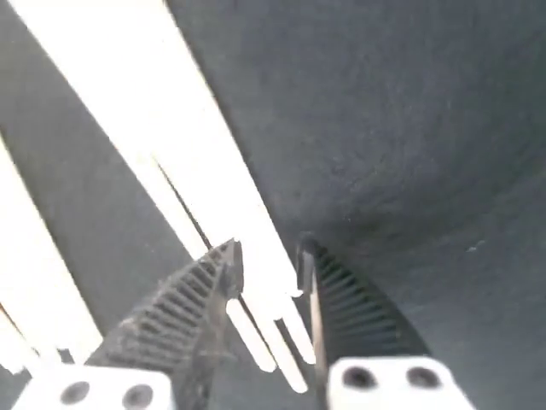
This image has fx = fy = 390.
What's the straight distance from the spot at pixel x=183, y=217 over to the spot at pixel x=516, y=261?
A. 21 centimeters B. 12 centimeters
B

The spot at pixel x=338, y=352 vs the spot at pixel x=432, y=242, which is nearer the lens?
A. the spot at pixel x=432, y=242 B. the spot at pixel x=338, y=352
B

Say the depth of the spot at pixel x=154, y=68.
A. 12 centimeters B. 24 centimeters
A

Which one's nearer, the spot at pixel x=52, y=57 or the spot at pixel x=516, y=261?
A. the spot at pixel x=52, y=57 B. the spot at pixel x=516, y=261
A

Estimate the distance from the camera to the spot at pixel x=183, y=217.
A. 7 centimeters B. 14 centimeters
B

